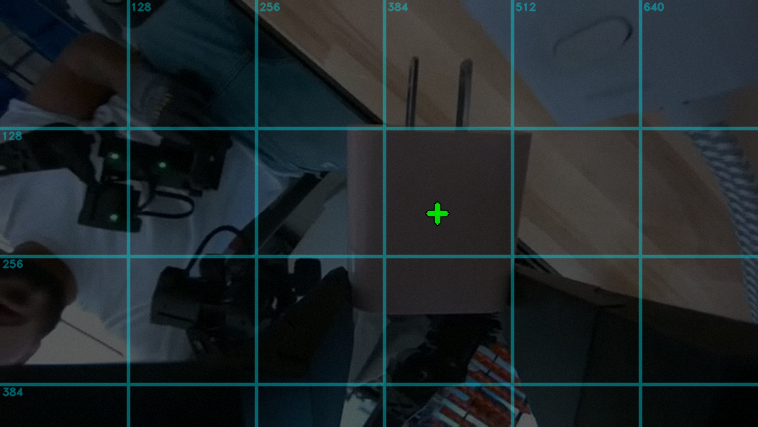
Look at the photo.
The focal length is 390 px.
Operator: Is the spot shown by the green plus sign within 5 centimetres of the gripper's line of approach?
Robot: Yep
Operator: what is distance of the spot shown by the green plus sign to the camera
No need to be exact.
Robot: 10 centimetres
